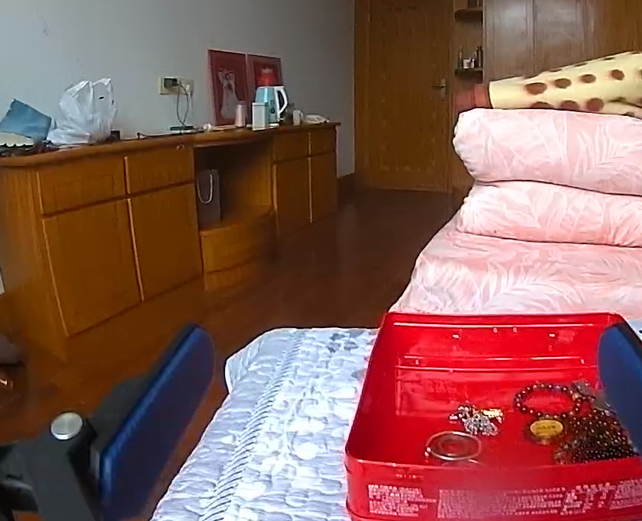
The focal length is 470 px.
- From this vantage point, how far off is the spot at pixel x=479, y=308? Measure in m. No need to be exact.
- Approx. 0.9 m.
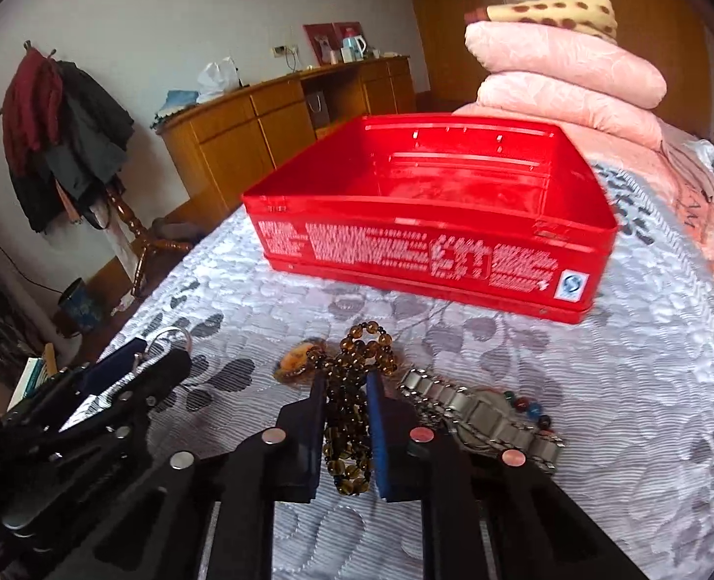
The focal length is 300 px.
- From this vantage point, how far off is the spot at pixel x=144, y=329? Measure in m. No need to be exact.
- Approx. 0.2 m.
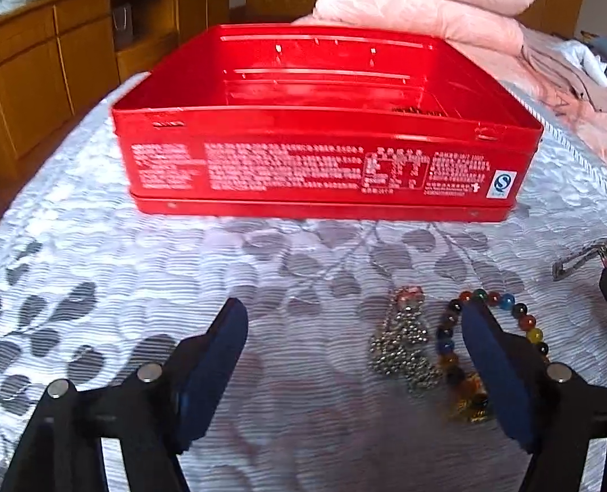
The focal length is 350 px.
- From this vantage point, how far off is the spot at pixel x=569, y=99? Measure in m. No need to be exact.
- Approx. 0.6 m.
